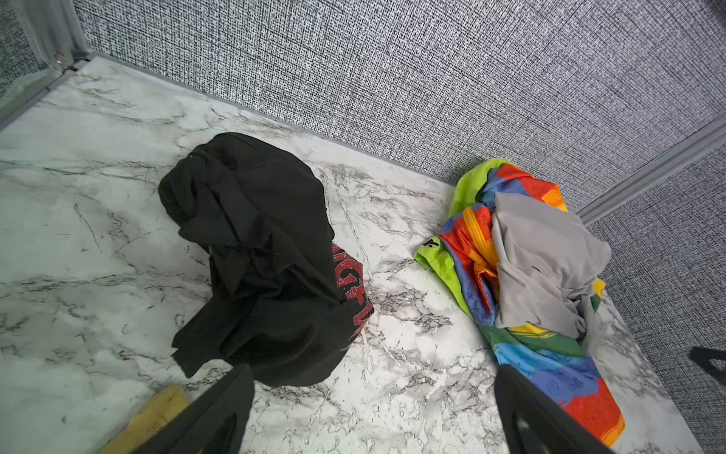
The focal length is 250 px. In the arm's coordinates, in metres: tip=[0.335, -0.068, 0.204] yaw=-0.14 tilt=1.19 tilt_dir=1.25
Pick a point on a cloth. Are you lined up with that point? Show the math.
Cloth: pixel (553, 259)
Where the gripper would land if lowered vertically: (281, 426)
Gap right in the image ≈ 0.321 m
Gap up in the image ≈ 0.183 m
Image right, in the arm's axes = (cos(yaw), sin(yaw)) = (cos(-0.14), sin(-0.14)) = (0.990, -0.140)
Image up, in the arm's axes = (-sin(yaw), cos(yaw)) = (0.140, 0.990)
Move = gap right · image right + gap up · image up = 0.321 · (0.990, -0.140) + 0.183 · (0.140, 0.990) = (0.343, 0.136) m
Target = tip + move = (0.335, -0.068) + (0.343, 0.136) = (0.678, 0.068) m
Distance to move = √(0.343² + 0.136²) = 0.369 m
Lined up (within 0.02 m)? 0.369 ≥ 0.02, so no
